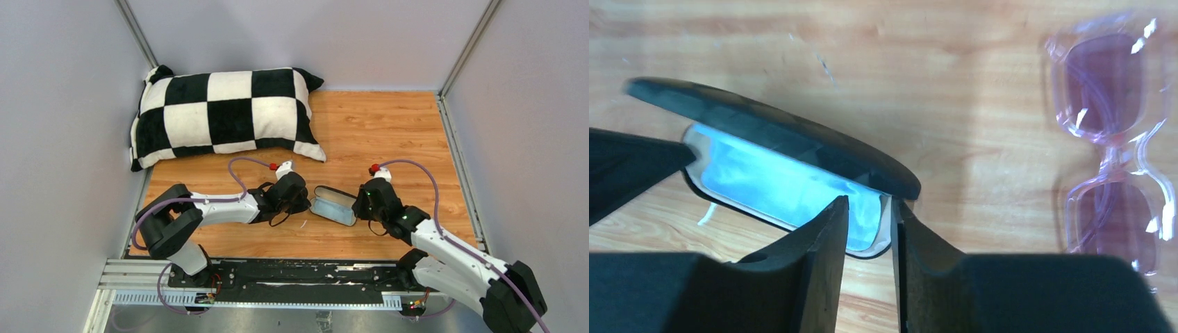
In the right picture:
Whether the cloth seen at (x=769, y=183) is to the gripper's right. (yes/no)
No.

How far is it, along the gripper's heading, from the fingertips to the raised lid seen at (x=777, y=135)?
About 0.8 in along the axis.

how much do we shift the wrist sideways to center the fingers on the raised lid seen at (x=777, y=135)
It's 1.7 in to the left.

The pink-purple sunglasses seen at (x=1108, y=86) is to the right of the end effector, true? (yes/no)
Yes.

